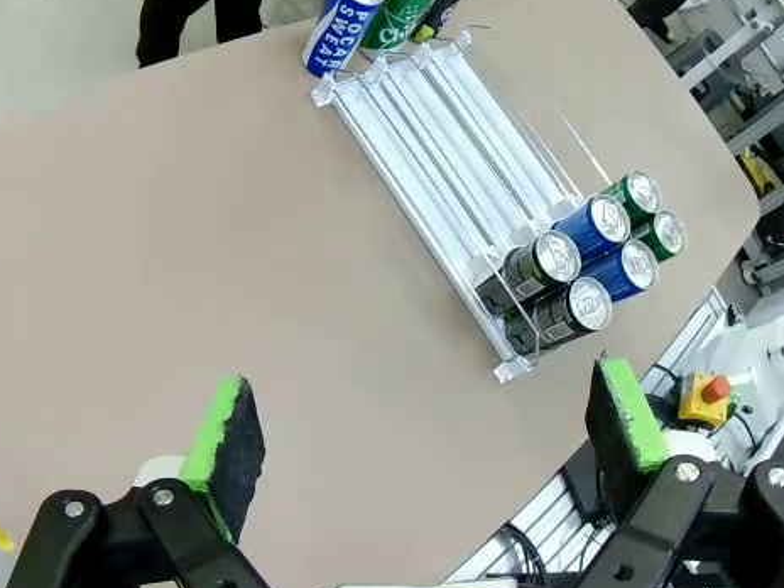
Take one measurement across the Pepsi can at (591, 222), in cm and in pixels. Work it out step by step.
Real size ≈ 5.2 cm
Edges: (580, 207), (612, 249)
Apparent size = sqrt((612 - 580)^2 + (249 - 207)^2) = 53 px
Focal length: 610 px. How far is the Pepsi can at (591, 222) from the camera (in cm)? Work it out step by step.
Distance from the camera = focal length * real size / apparent size = 610 * 5.2 / 53 = 59.8 cm
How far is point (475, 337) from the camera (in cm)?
63.1
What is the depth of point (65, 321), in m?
0.48
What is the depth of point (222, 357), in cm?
52.2
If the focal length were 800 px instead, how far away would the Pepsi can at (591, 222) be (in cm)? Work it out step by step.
Distance from the camera = focal length * real size / apparent size = 800 * 5.2 / 53 = 78.5 cm
